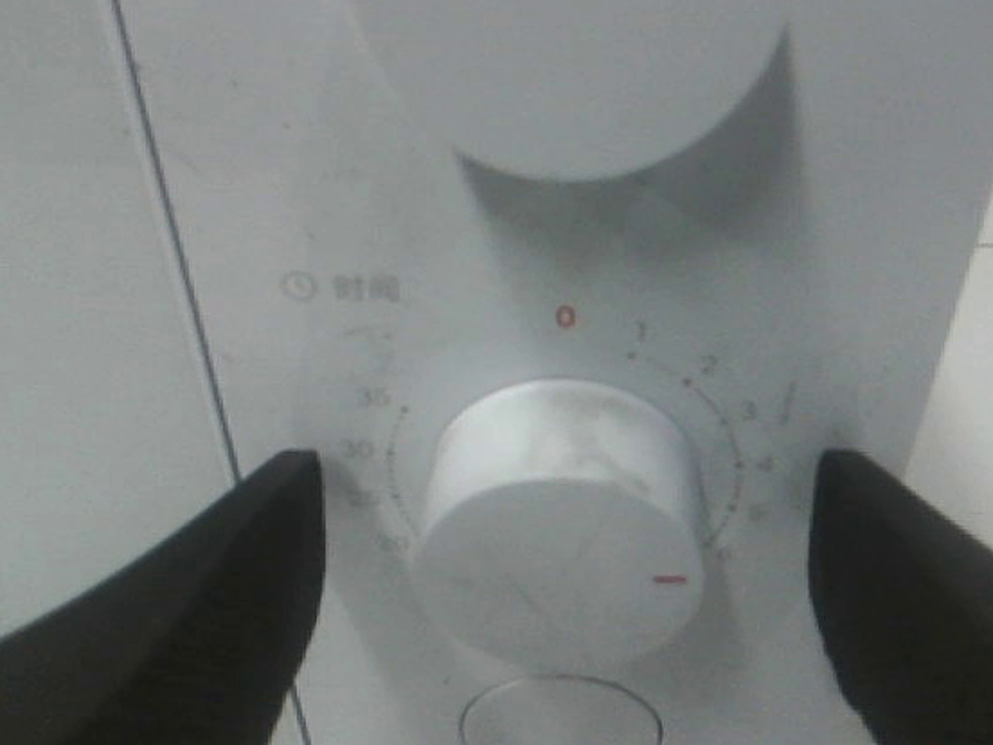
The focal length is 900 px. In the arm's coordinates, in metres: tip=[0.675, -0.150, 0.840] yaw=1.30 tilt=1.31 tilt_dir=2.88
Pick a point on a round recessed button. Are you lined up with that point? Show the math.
Round recessed button: at (544, 709)
Spot straight below the gripper: (571, 511)
Offset right in the picture: about -0.006 m
Offset up in the picture: about 0.003 m
Picture right, in the arm's axes = (cos(yaw), sin(yaw)) = (cos(1.30), sin(1.30)) = (0.267, 0.964)
Picture up, in the arm's axes = (-sin(yaw), cos(yaw)) = (-0.964, 0.267)
Move = offset right * picture right + offset up * picture up = -0.006 * (0.267, 0.964) + 0.003 * (-0.964, 0.267) = (-0.004, -0.005) m
Goal = tip + move = (0.675, -0.150) + (-0.004, -0.005) = (0.671, -0.155) m
Distance to move = sqrt((-0.004)^2 + (-0.005)^2) = 0.006 m
Lined up (within 0.02 m)? 0.006 < 0.02, so yes
